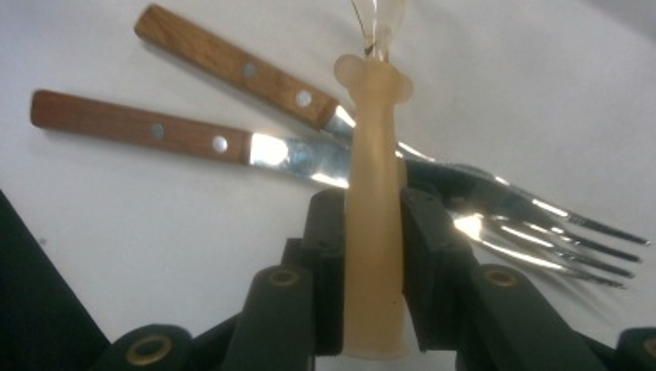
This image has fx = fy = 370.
<question>Next: the forks at (225, 60) or the pale translucent handle at (372, 199), which is closer to the camera?</question>
<answer>The pale translucent handle is nearer.</answer>
<question>Tell me how far into the scene the point at (145, 50) sits, measured from the camera. Give it in centimeters.</question>
<answer>Close to 16.7 cm.</answer>
<question>Need depth of the point at (486, 22) from the camera. Give it in centimeters.</question>
<answer>It's roughly 14.5 cm from the lens.</answer>
<question>Need depth of the point at (477, 225) from the camera. Give it in centimeters.</question>
<answer>10.4 cm or so.</answer>
<question>Is it the point at (11, 228) or the point at (621, 43) that's closer to the camera?</question>
<answer>the point at (621, 43)</answer>
<question>Depth estimate for the point at (186, 101), please. Give it in centimeters.</question>
<answer>It's 15.7 cm away.</answer>
<question>Please compute the straight-line distance between the forks at (225, 60) and the pale translucent handle at (372, 199). Give it in centimeters.</question>
<answer>Straight line: 9.7 cm.</answer>
